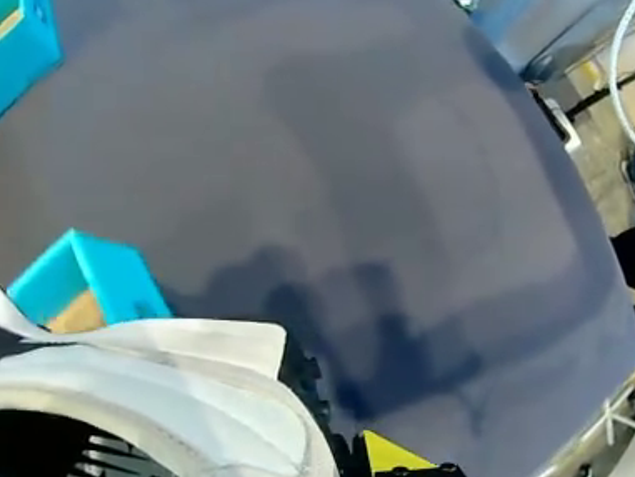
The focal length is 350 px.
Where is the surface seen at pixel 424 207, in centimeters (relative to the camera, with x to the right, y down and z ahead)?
(13.5, -4.2, 43.7)

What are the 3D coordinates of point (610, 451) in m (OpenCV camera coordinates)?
(1.608, 1.067, 1.140)

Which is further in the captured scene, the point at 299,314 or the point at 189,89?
the point at 189,89

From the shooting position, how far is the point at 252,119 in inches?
17.26

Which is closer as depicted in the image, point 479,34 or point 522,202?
point 522,202

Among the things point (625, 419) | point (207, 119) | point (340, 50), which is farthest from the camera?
point (625, 419)

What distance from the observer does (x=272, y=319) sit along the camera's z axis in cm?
39.9

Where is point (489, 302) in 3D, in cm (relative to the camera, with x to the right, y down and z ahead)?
(22.8, 7.9, 42.4)

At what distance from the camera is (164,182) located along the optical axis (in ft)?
1.365

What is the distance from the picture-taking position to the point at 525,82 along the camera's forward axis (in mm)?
901

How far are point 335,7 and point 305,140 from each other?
0.262 meters

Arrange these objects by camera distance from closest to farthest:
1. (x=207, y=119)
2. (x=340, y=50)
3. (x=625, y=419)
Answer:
1. (x=207, y=119)
2. (x=340, y=50)
3. (x=625, y=419)

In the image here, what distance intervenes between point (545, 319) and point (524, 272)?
0.264ft

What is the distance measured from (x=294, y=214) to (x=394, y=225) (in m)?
0.123

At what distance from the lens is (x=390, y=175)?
1.443 feet

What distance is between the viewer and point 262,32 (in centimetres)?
46.5

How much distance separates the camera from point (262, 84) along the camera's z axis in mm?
449

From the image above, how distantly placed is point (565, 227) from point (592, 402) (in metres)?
0.305

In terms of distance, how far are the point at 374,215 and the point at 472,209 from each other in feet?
0.457

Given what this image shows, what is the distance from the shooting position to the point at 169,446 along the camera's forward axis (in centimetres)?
5.9

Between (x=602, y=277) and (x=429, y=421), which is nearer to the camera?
(x=429, y=421)

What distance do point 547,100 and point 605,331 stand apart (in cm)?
90.4

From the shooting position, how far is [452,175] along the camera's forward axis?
44.8 centimetres
